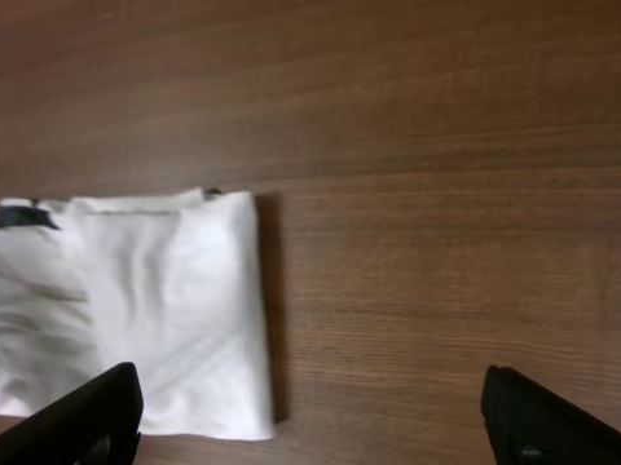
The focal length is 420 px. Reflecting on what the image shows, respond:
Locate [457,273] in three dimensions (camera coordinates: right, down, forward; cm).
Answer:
(9.9, 2.8, 28.1)

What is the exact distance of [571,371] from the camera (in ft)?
0.84

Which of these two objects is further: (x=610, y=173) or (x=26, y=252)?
(x=26, y=252)

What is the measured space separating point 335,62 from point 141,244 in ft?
0.70

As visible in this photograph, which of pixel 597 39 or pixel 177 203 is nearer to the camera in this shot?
pixel 597 39

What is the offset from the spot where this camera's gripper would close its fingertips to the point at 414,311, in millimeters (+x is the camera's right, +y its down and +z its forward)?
(70, 21, 195)

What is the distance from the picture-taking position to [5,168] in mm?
423

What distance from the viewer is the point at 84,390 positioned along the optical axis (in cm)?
7.7

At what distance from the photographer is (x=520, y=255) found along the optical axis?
268mm

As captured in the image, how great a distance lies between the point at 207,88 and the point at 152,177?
3.54 inches

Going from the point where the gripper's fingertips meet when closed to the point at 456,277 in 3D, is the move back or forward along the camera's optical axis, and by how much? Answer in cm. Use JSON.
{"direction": "forward", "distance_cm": 18.6}

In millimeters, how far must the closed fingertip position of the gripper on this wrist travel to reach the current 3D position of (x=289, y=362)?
235

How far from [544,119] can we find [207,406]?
1.048ft

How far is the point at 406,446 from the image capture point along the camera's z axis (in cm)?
29.0

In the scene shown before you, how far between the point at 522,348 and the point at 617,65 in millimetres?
186

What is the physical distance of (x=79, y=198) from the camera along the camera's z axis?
0.39 metres

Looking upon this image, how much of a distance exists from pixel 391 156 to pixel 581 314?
0.520ft

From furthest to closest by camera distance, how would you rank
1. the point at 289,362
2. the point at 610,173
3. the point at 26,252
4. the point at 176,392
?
the point at 26,252
the point at 176,392
the point at 289,362
the point at 610,173

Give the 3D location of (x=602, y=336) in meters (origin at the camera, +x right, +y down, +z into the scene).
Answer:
(0.180, 0.064, 0.252)

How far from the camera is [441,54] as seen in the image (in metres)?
0.28

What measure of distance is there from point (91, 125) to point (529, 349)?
0.40m

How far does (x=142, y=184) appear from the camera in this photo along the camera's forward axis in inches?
14.46

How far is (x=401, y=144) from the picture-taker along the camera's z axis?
294mm

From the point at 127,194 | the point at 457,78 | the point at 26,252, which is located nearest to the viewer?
the point at 457,78

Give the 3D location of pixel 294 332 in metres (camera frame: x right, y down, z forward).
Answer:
(-0.012, 0.076, 0.319)

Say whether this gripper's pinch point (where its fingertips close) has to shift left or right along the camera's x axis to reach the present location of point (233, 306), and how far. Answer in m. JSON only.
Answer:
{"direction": "left", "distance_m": 0.062}
